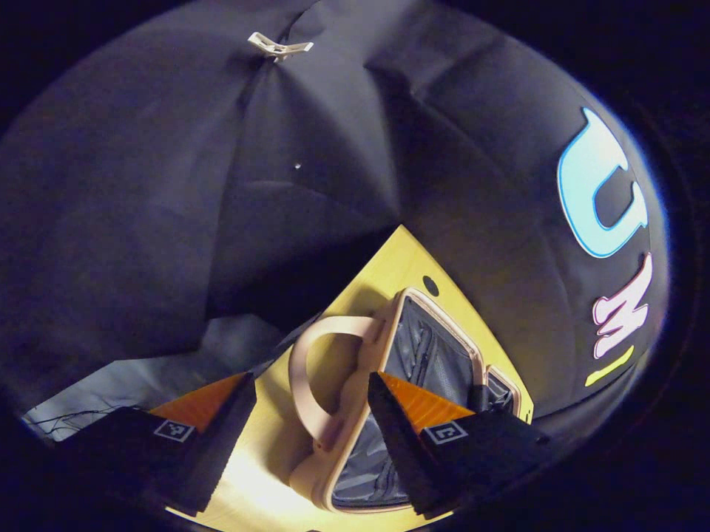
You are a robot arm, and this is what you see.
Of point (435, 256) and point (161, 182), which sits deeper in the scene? Point (435, 256).
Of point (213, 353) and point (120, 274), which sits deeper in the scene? Point (213, 353).
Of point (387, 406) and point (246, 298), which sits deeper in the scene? Point (246, 298).
